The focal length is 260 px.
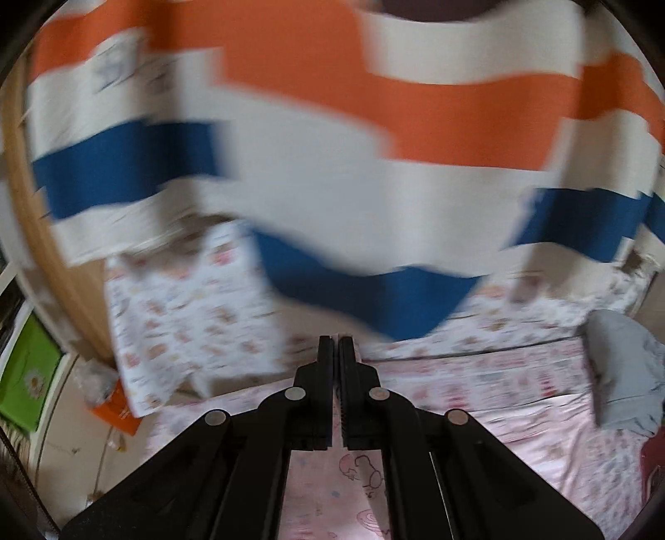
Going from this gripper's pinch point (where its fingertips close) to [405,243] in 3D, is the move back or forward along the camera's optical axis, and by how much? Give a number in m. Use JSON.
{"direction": "forward", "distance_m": 0.033}

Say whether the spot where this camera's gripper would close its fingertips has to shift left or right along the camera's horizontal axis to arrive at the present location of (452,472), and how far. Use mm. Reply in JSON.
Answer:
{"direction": "right", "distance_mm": 33}

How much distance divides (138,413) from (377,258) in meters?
0.522

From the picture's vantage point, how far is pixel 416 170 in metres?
0.151

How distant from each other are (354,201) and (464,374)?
29.6cm

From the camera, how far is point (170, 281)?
282 millimetres

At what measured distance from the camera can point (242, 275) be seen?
0.889ft

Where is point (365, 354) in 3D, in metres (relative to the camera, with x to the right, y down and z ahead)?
(0.047, 0.106, 0.338)

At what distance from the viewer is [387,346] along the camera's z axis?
0.337 m

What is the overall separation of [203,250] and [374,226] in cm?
21.0

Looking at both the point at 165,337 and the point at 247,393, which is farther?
the point at 165,337

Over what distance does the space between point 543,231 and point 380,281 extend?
0.689 feet

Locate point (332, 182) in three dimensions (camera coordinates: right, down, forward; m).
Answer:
(0.001, -0.047, 0.119)

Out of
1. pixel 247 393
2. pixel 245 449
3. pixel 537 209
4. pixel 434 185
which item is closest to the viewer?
pixel 245 449

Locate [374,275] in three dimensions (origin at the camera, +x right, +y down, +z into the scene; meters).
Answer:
(0.028, -0.001, 0.162)

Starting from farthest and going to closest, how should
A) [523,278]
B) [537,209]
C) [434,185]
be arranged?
[523,278], [537,209], [434,185]

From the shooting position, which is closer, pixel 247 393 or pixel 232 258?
pixel 232 258

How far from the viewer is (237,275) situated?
0.888ft

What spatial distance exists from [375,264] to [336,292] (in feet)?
0.120

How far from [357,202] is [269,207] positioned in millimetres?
49

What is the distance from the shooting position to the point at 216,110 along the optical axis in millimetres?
180

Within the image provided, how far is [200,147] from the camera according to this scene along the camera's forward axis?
204 millimetres

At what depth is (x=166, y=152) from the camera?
17.1 centimetres

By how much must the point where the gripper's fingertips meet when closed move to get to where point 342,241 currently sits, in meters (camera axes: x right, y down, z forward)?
(0.006, -0.055, 0.009)

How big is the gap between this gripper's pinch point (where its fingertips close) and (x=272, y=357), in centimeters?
26.5

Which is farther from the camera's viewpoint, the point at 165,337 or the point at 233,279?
the point at 165,337

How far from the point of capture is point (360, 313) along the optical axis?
189 mm
